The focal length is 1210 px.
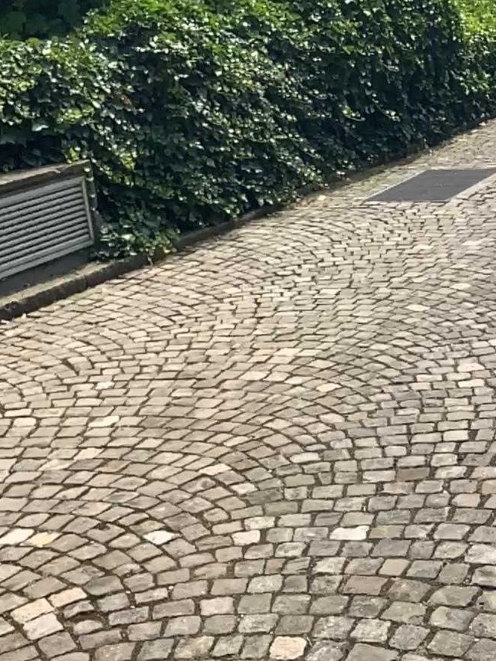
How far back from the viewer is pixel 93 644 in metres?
2.88

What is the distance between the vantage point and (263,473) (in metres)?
3.79

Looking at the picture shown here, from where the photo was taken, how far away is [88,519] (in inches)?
143

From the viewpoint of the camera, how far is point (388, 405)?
4251 millimetres

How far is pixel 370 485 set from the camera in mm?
3577

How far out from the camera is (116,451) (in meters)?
4.22

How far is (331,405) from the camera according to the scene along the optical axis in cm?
436

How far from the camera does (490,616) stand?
275 centimetres
